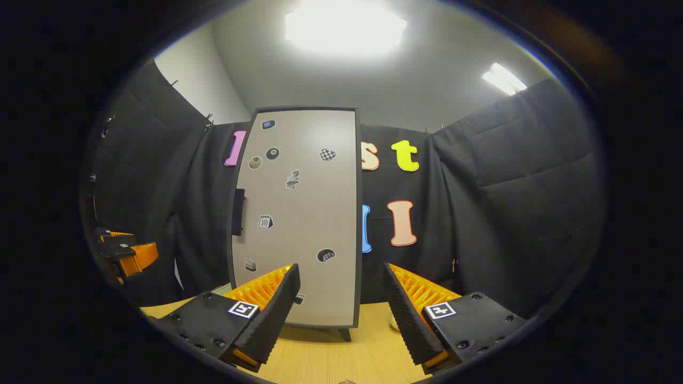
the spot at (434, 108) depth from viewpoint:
186.4 centimetres
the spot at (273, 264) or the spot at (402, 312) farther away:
the spot at (273, 264)
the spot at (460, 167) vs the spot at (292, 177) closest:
the spot at (292, 177)
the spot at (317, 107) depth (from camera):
52.4 centimetres
